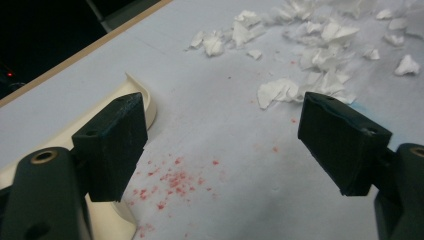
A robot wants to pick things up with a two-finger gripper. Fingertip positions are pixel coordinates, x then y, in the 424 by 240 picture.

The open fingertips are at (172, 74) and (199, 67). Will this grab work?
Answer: No

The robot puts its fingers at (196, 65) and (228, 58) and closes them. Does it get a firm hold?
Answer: No

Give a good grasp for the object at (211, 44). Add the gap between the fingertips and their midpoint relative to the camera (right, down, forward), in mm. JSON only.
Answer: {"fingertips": [[197, 52], [231, 43]], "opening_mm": 43, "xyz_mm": [2, -88, 264]}

